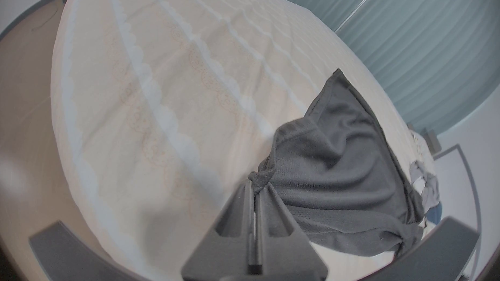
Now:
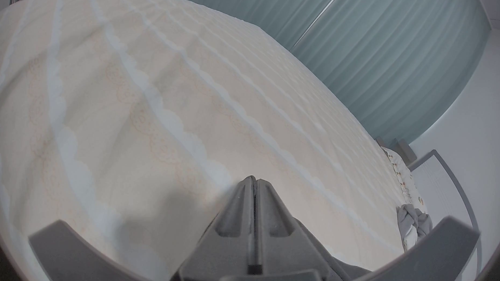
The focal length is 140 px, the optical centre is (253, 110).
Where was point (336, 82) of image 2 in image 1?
[374, 64]
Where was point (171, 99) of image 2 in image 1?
[297, 43]
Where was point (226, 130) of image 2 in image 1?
[315, 58]
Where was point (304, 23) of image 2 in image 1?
[349, 8]
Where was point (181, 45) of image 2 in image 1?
[286, 22]
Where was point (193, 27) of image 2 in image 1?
[282, 11]
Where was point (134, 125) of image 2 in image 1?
[292, 46]
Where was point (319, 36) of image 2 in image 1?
[362, 20]
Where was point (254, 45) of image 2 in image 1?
[312, 25]
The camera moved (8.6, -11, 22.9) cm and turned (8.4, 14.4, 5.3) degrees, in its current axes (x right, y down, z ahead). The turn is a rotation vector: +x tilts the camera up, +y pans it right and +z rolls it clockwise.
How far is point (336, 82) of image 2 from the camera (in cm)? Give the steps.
Same point in image 1: (374, 64)
Lens distortion: too large to triangulate
Depth ≈ 117.9 cm
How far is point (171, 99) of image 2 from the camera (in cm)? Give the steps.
Same point in image 1: (297, 43)
Lens distortion: too large to triangulate
Depth ≈ 11.8 cm
